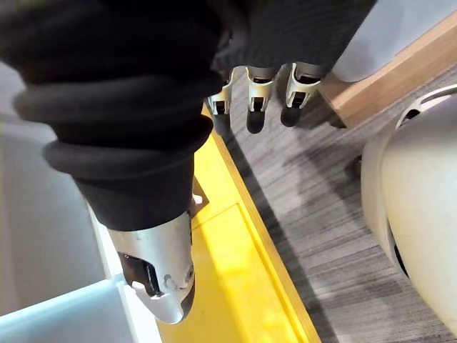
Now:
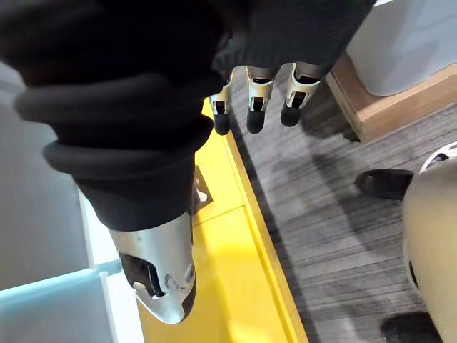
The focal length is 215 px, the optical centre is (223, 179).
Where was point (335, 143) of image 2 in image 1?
[323, 132]
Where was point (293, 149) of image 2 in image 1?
[284, 143]
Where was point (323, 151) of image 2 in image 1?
[313, 141]
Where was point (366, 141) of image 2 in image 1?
[352, 126]
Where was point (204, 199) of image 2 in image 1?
[200, 201]
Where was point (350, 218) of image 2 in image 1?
[346, 203]
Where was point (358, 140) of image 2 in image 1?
[344, 126]
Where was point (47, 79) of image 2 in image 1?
on the gripper
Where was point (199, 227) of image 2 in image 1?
[199, 229]
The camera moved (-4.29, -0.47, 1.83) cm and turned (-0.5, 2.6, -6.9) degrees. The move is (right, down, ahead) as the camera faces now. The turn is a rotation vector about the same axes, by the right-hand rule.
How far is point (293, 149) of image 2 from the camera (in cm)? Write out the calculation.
Same point in image 1: (284, 143)
Lens distortion: small
Without the rotation = (284, 143) rotated by (0.5, -2.6, 6.9) degrees = (278, 148)
Parallax in x = 278 - 293 = -15 px
Pixels from centre = 278 - 223 = 55 px
Depth = (focal length * move right - pixels from centre * move ahead) / parallax = (215 * (-4.29) - 55 * 1.83) / (-15) = (-922.35 - 100.65) / (-15) = -1023 / (-15) = 68.2 cm
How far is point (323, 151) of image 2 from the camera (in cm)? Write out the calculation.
Same point in image 1: (313, 141)
Lens distortion: small
Without the rotation = (313, 141) rotated by (0.5, -2.6, 6.9) degrees = (306, 150)
Parallax in x = 306 - 323 = -17 px
Pixels from centre = 306 - 223 = 83 px
Depth = (focal length * move right - pixels from centre * move ahead) / parallax = (215 * (-4.29) - 83 * 1.83) / (-17) = (-922.35 - 151.89) / (-17) = -1074.24 / (-17) = 63.2 cm
